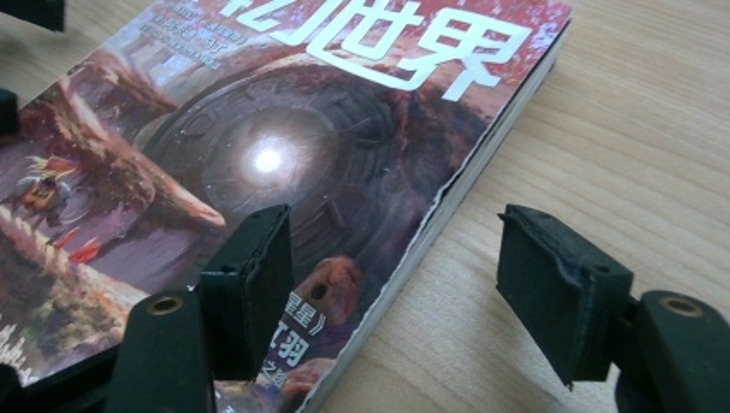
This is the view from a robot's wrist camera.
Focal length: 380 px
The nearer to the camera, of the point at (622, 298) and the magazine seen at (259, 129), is the point at (622, 298).
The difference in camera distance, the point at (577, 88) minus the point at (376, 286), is 0.04 m.
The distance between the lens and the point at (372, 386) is 0.11 m.
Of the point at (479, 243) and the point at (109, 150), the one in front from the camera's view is the point at (479, 243).
